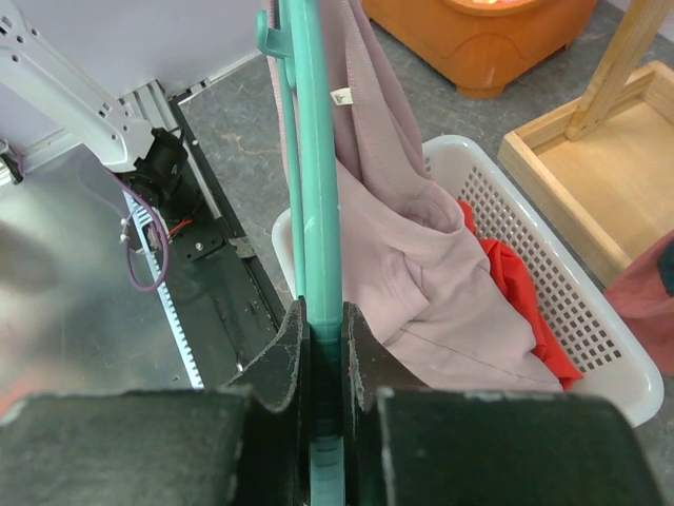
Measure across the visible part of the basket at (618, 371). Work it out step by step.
True size ≈ 34.3 cm
Opposite edges: (440, 137), (645, 421)
Size in the image = √((645 - 440)² + (421 - 137)²) = 350 px
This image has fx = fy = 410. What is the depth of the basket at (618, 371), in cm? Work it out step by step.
Depth = focal length · true size / size in the image = 410 · 34.3 / 350 = 40.2 cm
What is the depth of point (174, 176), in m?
0.540
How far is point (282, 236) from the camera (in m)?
0.474
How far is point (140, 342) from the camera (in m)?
0.569
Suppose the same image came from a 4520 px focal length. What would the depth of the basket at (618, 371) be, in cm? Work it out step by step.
Depth = focal length · true size / size in the image = 4520 · 34.3 / 350 = 443.0 cm
